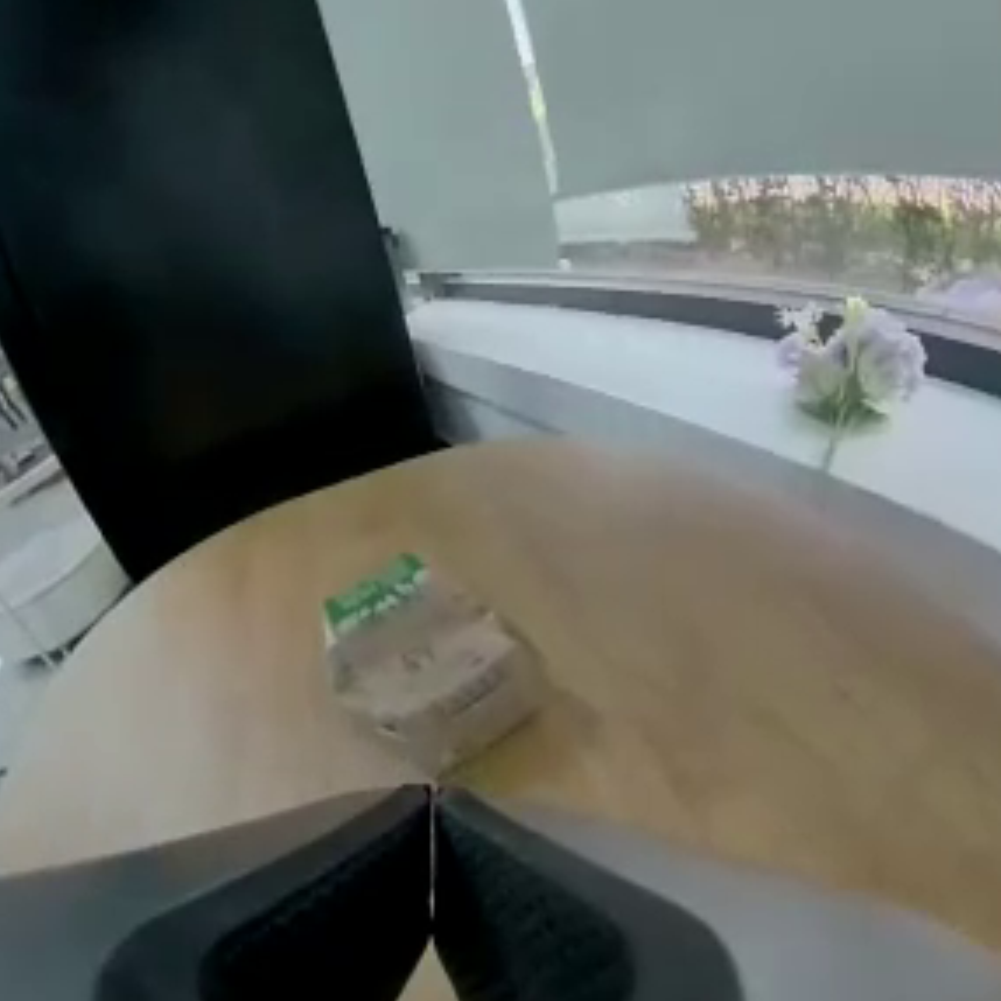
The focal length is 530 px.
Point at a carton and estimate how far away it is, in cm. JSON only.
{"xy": [421, 649], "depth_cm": 22.7}
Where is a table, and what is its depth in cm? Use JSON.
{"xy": [894, 712], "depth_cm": 16.3}
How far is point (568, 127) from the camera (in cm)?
71.4
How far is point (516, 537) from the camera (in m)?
0.325
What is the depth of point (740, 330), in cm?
72.5
